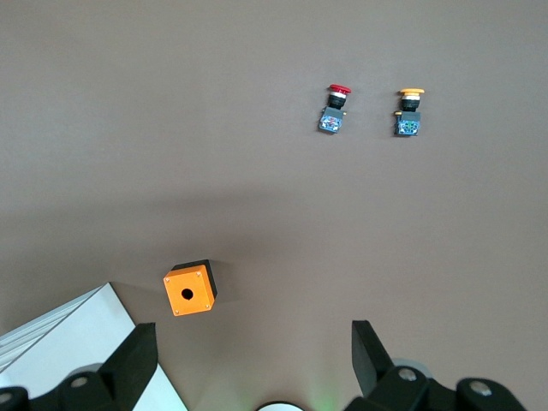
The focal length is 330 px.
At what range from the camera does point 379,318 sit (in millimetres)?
664

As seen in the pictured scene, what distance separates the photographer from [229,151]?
607mm

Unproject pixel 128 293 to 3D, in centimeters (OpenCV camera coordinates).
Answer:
(-29.8, 17.5, 66.9)

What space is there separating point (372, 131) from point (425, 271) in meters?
0.29

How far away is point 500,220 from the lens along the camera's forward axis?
616 mm

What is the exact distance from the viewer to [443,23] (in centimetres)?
55.2

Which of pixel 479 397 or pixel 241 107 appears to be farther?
pixel 241 107

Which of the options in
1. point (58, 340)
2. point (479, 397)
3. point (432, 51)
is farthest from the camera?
point (432, 51)

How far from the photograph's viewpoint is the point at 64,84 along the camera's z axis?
0.59 metres

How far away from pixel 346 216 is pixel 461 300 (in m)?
0.29

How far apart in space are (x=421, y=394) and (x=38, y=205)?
0.74 m

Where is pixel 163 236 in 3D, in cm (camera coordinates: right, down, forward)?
(-21.9, 5.8, 64.3)

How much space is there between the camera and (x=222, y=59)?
57.6 cm

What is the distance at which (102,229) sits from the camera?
25.34 inches

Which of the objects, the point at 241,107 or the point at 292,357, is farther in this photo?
the point at 292,357

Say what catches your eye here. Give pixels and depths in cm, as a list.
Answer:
- table (253, 343): 68.4 cm

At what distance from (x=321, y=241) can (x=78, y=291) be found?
0.50 m

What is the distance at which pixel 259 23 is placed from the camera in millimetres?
562
